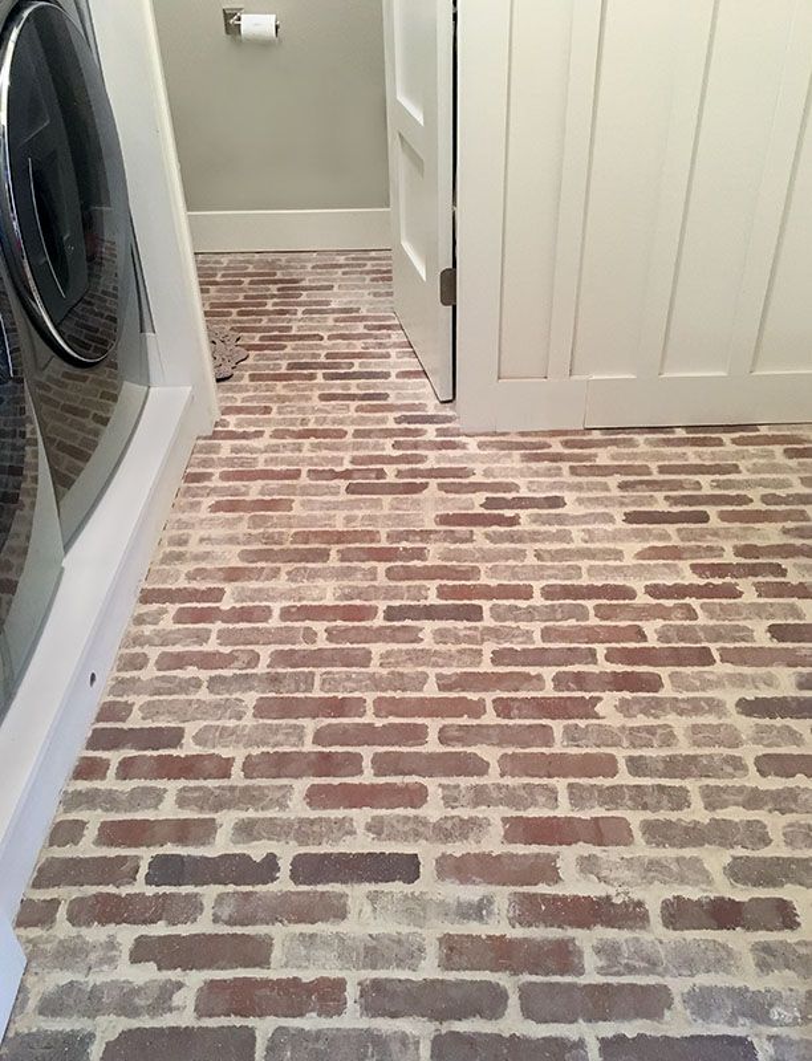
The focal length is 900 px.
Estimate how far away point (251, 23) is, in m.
2.855
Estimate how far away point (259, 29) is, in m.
2.803
